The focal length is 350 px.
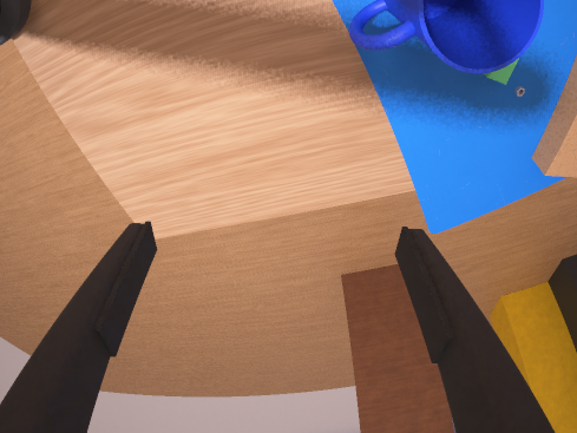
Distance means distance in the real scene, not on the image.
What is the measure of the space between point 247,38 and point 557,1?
302 mm

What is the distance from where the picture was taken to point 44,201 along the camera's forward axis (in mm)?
1489

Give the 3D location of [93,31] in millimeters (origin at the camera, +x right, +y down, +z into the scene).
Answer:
(-168, -159, 237)

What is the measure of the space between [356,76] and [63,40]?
0.888 ft

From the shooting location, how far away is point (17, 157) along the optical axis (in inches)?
50.01

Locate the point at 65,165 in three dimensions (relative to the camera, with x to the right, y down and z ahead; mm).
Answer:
(-1008, -222, 1335)

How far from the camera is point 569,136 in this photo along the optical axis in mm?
292

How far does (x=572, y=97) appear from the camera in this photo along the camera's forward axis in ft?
0.894

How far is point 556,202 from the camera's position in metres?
1.656

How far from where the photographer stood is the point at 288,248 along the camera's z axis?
1.821 metres

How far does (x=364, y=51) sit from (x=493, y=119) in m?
0.170

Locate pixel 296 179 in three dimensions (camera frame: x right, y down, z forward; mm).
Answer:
(9, -40, 378)

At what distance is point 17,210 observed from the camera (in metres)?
1.531

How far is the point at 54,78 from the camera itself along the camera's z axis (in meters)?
0.263

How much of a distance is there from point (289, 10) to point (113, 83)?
172mm

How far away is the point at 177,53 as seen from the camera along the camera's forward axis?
0.263m

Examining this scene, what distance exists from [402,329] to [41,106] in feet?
6.572
